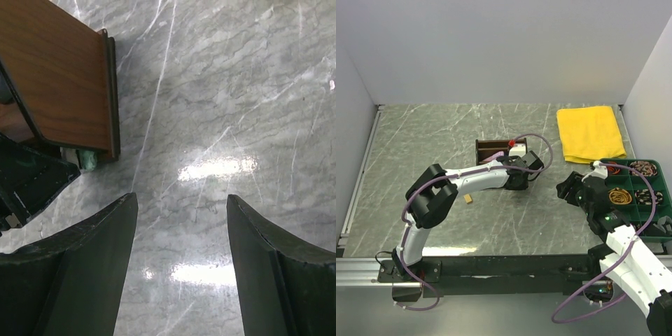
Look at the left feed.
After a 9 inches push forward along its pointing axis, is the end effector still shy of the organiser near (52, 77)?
no
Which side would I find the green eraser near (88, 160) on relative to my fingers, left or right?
left
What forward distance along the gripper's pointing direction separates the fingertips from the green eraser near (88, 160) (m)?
about 0.097 meters
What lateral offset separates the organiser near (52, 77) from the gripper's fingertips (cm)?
11.0 centimeters to the left
